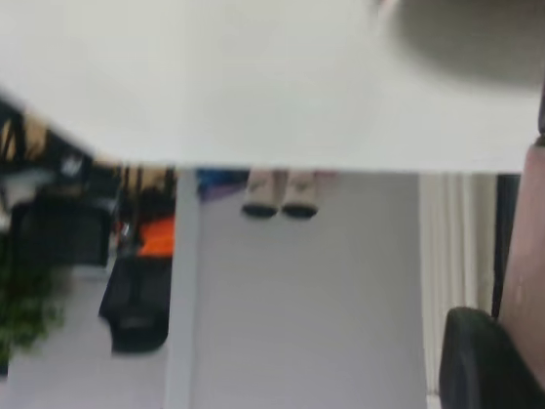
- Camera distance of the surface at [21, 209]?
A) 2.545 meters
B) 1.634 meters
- A
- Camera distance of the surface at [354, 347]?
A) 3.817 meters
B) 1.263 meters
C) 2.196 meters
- B
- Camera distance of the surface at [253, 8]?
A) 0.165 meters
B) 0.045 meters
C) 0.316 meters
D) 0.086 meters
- C
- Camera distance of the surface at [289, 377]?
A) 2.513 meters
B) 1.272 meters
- B
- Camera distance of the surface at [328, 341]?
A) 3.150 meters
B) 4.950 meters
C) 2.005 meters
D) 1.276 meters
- D
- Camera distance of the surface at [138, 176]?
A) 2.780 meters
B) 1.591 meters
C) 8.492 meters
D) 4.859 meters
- A
